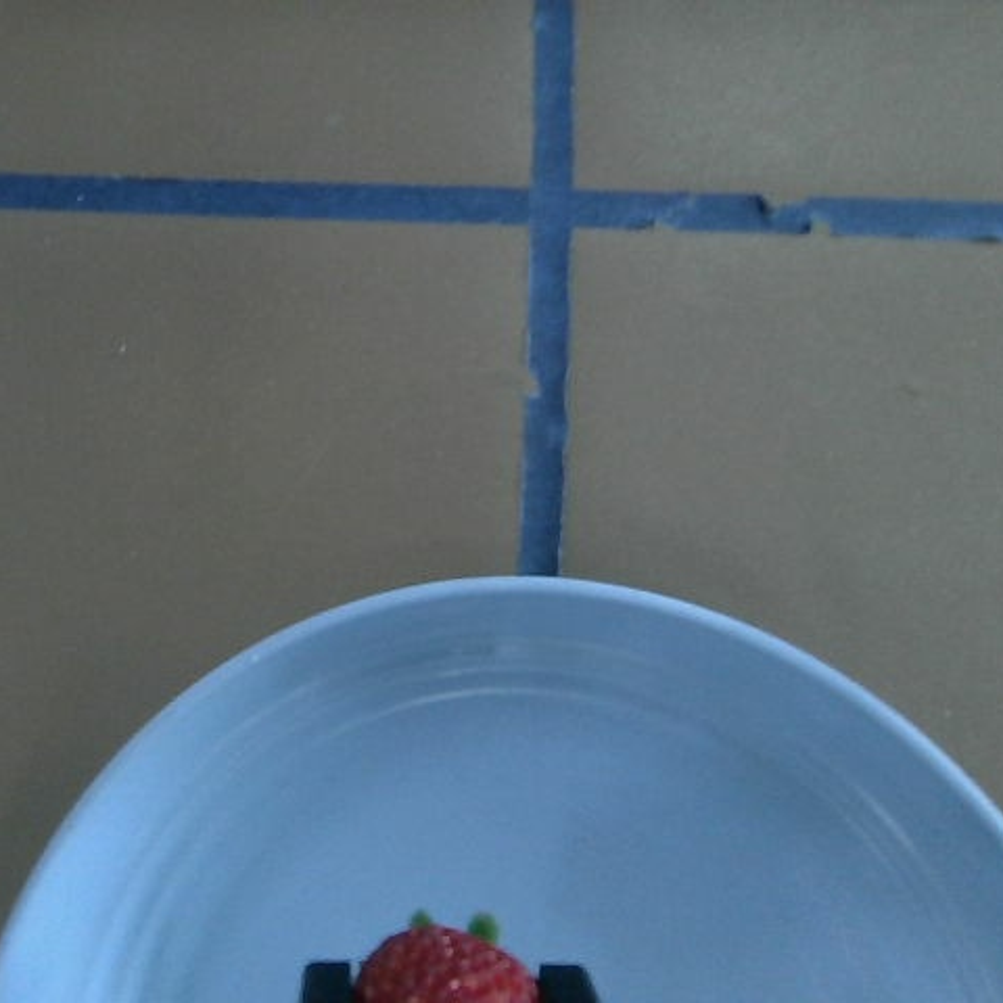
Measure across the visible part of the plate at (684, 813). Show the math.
Real size ≈ 17.8 cm
Edges: (90, 789), (976, 789)
Apparent size = 976 - 90 = 886 px
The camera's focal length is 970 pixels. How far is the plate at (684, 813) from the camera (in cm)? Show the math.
Distance from the camera = focal length × real size / apparent size = 970 × 17.8 / 886 = 19.5 cm
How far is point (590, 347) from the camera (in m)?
0.234
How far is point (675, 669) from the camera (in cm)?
20.6
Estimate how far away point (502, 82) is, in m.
0.245
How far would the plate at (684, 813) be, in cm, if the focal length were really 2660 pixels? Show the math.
Distance from the camera = focal length × real size / apparent size = 2660 × 17.8 / 886 = 53.4 cm
